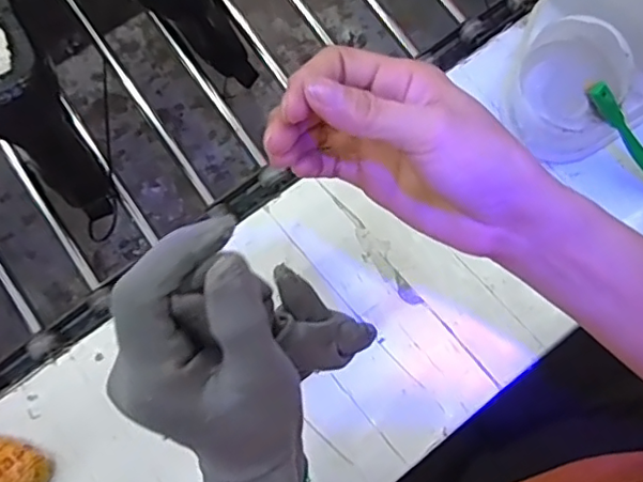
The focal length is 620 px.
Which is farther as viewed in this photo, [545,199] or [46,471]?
[46,471]

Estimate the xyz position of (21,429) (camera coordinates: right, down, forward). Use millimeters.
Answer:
(-215, 137, 515)

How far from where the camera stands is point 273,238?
0.517 metres

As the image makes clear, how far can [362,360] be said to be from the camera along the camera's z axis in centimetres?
49.0

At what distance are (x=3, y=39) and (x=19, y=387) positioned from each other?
27.0 centimetres

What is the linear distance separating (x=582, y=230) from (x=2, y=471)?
439 mm

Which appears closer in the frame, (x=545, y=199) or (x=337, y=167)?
(x=545, y=199)

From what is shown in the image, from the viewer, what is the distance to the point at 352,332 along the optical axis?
35.5 centimetres

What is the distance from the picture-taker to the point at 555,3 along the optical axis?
1.539 feet

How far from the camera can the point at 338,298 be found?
0.501 m

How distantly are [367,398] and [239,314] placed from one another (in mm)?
263

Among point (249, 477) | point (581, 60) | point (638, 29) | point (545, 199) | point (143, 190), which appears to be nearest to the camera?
point (545, 199)

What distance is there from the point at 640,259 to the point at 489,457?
11.96 inches

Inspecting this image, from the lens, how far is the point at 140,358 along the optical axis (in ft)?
0.826

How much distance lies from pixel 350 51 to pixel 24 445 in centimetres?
39.8

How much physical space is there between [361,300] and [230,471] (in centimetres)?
22.6

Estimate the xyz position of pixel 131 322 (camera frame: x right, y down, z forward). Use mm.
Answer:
(-68, 29, 248)

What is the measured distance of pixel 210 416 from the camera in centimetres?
26.3

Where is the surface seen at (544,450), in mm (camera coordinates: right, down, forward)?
(191, 179, 521)

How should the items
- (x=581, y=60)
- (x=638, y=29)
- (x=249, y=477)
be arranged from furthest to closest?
(x=581, y=60), (x=638, y=29), (x=249, y=477)

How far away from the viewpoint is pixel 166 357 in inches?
9.93

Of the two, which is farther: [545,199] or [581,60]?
[581,60]

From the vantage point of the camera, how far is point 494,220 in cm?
26.5
